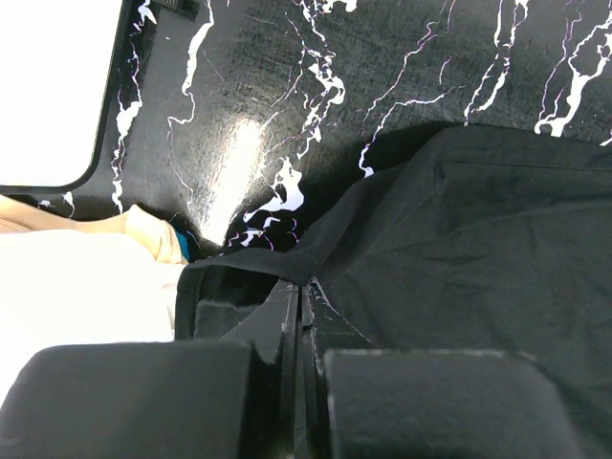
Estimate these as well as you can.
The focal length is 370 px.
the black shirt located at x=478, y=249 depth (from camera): 0.290 m
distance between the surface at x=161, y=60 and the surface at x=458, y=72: 0.201 m
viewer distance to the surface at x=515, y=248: 0.288 m
